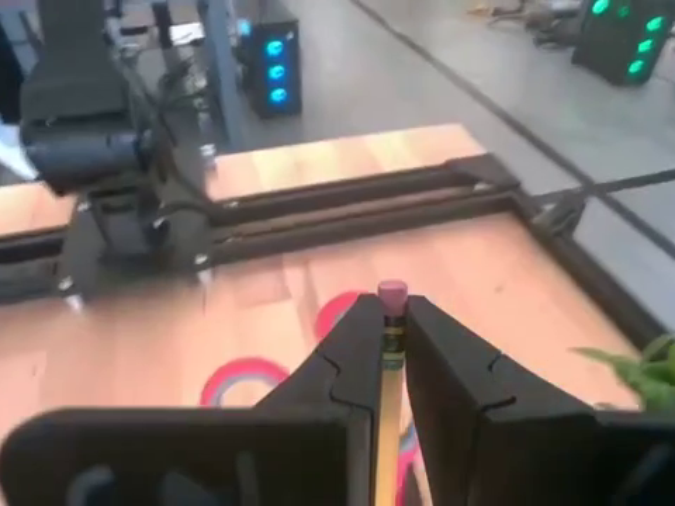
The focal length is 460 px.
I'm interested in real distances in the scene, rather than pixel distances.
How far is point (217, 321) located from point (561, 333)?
276 mm

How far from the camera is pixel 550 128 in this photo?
2.483m

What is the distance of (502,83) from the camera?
2937 mm

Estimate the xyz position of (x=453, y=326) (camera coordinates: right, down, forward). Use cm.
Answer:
(2.2, 1.4, 8.8)

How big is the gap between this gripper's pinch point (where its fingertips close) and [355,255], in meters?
0.318

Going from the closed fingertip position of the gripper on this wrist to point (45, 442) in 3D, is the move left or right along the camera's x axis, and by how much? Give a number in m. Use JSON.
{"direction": "left", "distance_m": 0.034}

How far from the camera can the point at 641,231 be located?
1.795m

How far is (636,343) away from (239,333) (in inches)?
12.12

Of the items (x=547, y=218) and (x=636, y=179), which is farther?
(x=636, y=179)

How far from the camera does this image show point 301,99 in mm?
2586

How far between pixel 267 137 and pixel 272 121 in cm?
17.8

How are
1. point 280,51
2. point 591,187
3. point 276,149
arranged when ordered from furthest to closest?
point 280,51
point 591,187
point 276,149

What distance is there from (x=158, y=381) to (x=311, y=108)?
8.166ft

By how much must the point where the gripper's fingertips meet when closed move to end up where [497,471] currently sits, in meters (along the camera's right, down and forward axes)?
(0.007, 0.007, -0.055)

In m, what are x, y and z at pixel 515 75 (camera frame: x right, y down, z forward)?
(1.198, -1.199, 3.035)

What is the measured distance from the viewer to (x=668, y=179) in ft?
6.871

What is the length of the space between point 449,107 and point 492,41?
4.256ft

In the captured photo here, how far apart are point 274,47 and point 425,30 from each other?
189.5 centimetres

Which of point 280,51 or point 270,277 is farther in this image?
point 280,51

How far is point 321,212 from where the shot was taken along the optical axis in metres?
0.457

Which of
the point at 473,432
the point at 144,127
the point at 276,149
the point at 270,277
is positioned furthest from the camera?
the point at 276,149

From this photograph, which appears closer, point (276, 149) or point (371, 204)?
point (371, 204)

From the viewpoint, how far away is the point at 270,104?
2.533 meters

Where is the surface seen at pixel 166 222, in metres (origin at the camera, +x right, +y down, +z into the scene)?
(-0.148, -0.026, 0.396)

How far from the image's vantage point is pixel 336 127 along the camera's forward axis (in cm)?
247.1

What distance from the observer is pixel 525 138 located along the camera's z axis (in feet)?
7.856

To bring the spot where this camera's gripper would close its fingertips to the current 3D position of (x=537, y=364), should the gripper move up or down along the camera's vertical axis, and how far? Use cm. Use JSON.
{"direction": "down", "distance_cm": 6.5}
